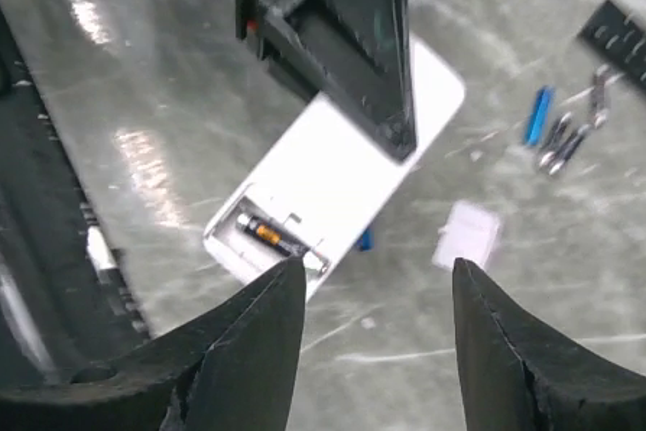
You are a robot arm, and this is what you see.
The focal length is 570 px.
To move the remote control near (625, 45) toward the middle of the image, do I slide it left or right? -> Left
Gust hitting the blue battery near (545, 97) on its centre-facing side: would it move left or right in the photo? -> Right
